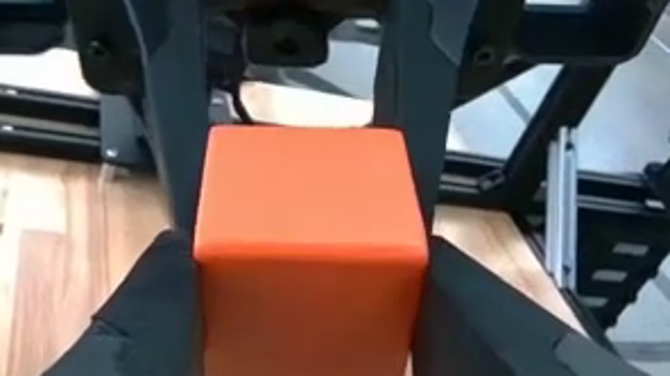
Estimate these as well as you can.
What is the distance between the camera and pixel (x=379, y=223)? 10.2 cm
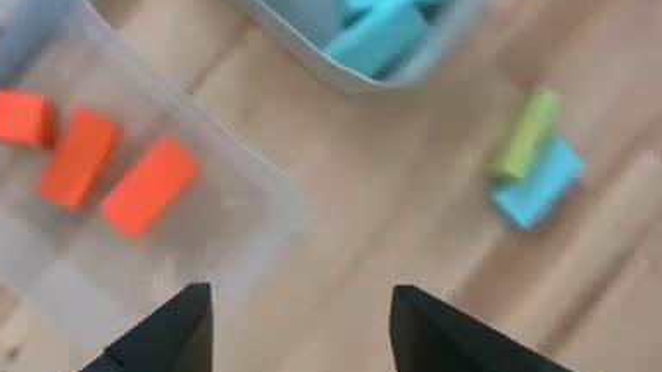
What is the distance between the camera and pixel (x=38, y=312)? 33.9 cm
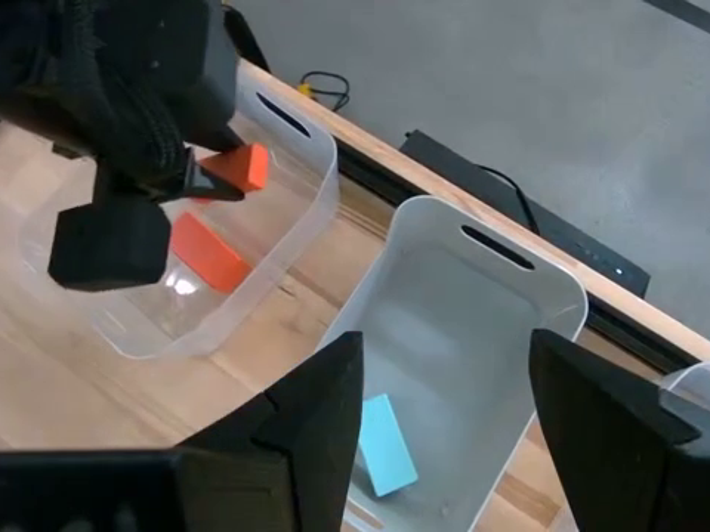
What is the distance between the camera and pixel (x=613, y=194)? 127.9 cm
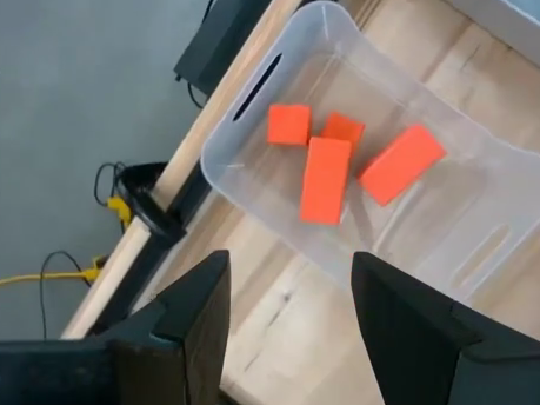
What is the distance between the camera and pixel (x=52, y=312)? 142.5 cm
